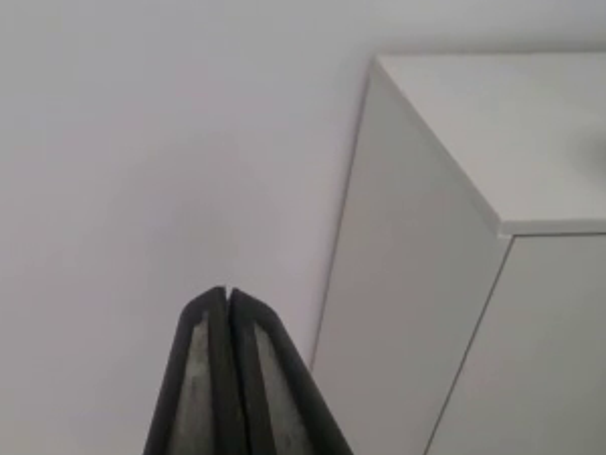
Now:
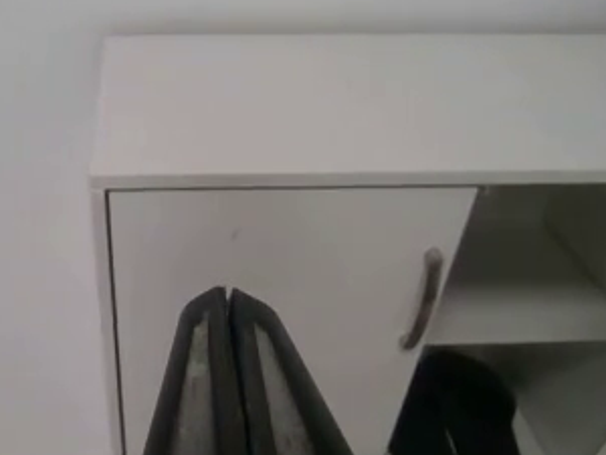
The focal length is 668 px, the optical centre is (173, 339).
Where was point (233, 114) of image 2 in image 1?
[596, 144]
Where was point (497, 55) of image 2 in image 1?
out of view
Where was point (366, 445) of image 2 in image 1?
out of view
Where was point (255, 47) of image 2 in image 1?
[547, 64]
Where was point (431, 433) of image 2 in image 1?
out of view
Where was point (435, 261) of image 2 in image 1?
out of view
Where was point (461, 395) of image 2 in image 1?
out of view
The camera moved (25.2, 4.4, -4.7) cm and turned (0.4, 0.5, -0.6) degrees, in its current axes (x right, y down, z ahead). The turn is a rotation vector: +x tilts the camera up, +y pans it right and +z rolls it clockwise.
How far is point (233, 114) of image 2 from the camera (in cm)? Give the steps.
Same point in image 1: (596, 144)
Lens distortion: small
Without the rotation = (596, 144) rotated by (-0.4, -0.5, 0.6) degrees = (589, 154)
Parallax in x = 589 - 233 = 356 px
Pixels from centre = 589 - 173 = 416 px
Depth = (focal length × move right - pixels from centre × move ahead) / parallax = (668 × 25.2 - 416 × (-4.7)) / 356 = (16833.6 - (-1955.2)) / 356 = 18788.8 / 356 = 52.8 cm
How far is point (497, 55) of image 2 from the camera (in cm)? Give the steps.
Same point in image 1: out of view, so can't triangulate
Depth ≈ 64.2 cm
